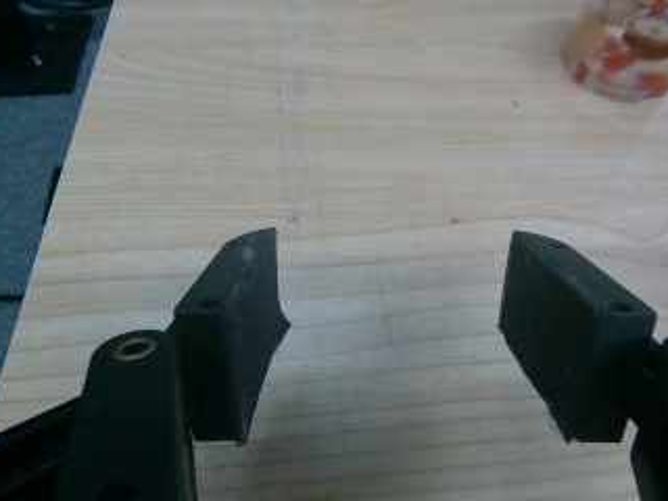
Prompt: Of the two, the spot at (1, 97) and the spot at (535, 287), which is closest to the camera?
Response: the spot at (535, 287)

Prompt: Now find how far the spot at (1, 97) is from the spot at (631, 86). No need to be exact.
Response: 1307 millimetres

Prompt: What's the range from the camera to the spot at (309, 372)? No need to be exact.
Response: 127 millimetres

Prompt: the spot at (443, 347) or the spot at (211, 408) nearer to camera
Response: the spot at (211, 408)

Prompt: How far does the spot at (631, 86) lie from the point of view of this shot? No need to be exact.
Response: 184 millimetres

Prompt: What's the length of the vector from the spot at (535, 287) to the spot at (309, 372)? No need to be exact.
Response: 67 millimetres

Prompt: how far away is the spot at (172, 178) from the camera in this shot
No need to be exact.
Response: 164 millimetres

